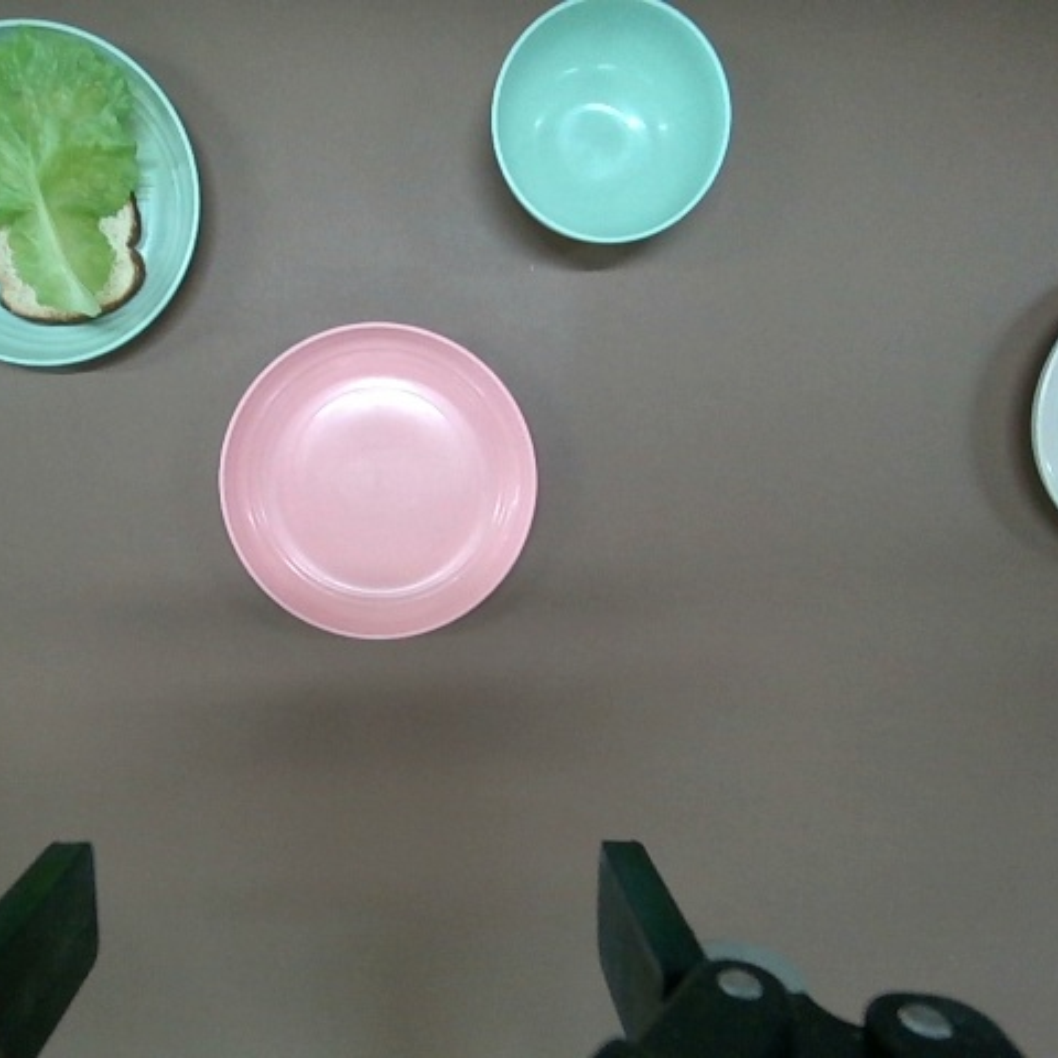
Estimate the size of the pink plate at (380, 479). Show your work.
Physical size ≈ 19.7 cm
Edges: (378, 325), (378, 638)
Size in pixels = 638 - 325 = 313 px
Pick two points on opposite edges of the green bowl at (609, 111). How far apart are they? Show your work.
Physical size ≈ 13.6 cm
Edges: (492, 121), (730, 121)
Size in pixels = 730 - 492 = 238 px
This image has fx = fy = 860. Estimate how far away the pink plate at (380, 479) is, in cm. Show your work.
Depth = focal length × physical size / size in pixels = 860 × 19.7 / 313 = 54.1 cm
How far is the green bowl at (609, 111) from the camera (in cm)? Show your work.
Depth = focal length × physical size / size in pixels = 860 × 13.6 / 238 = 49.1 cm
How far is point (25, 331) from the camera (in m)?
0.538
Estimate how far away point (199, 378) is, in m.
0.553
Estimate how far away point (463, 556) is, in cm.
55.4
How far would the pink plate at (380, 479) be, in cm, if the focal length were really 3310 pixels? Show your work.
Depth = focal length × physical size / size in pixels = 3310 × 19.7 / 313 = 208.3 cm
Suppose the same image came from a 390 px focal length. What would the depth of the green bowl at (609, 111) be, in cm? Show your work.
Depth = focal length × physical size / size in pixels = 390 × 13.6 / 238 = 22.3 cm
